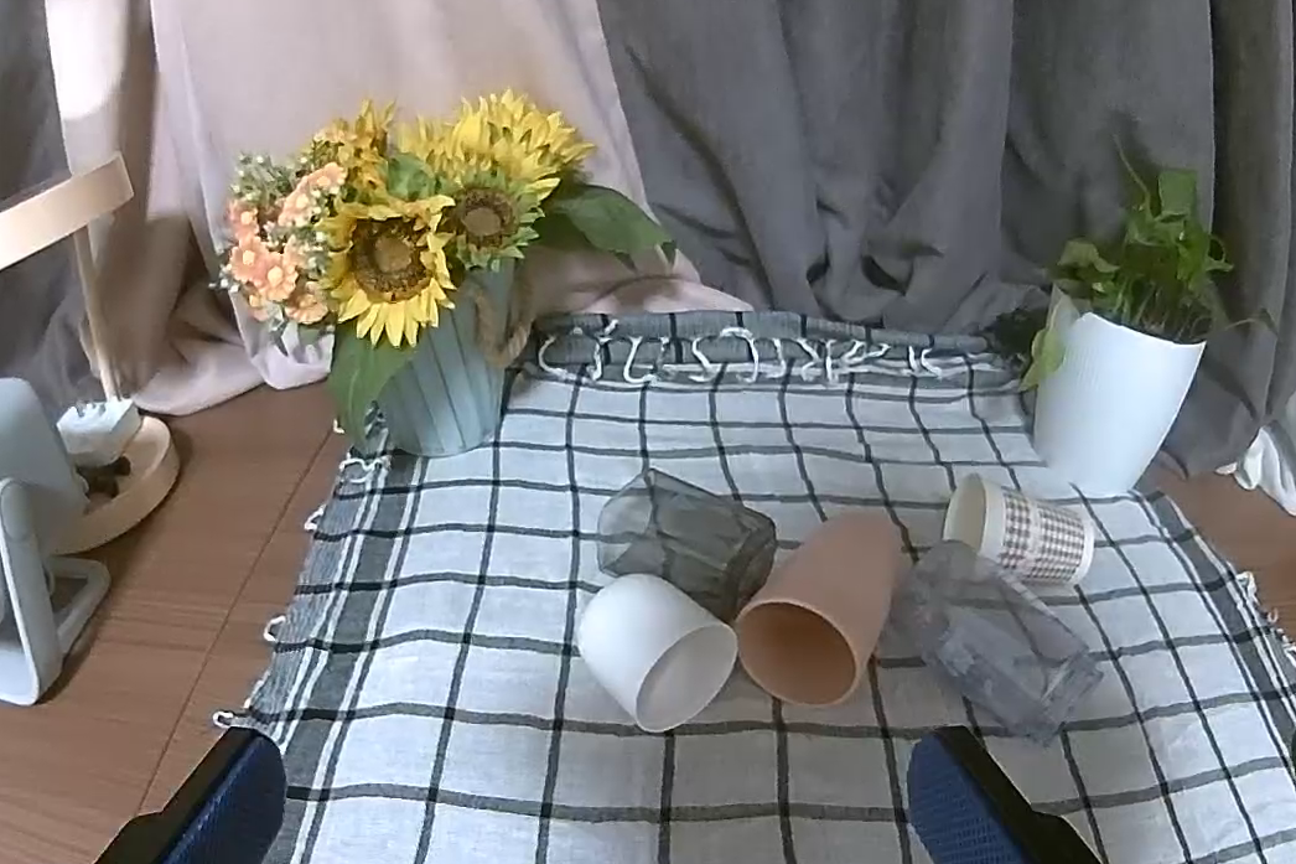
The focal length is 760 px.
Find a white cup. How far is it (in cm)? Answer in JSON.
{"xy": [663, 657], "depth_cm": 36.2}
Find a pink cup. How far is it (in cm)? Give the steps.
Location: (855, 555)
Endpoints: (779, 566), (875, 643)
Apparent size = sqrt((875 - 779)^2 + (643 - 566)^2) = 123 px
Physical size ≈ 6.5 cm
Distance from the camera = focal length * physical size / apparent size = 760 * 6.5 / 123 = 40.2 cm
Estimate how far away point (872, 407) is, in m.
0.638
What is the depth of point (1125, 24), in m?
0.400
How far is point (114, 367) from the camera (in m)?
0.647
